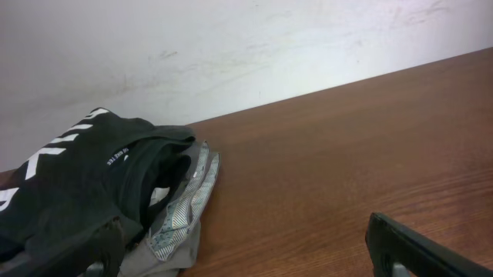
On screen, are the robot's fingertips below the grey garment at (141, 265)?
No.
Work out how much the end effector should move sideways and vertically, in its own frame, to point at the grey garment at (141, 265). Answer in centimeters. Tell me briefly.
The gripper should go 9.8 cm left and 13.6 cm down.
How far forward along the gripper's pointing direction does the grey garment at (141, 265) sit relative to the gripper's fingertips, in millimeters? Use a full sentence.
The forward offset of the grey garment at (141, 265) from the gripper's fingertips along the gripper's pointing direction is 85 mm.
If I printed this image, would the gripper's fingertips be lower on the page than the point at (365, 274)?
No.
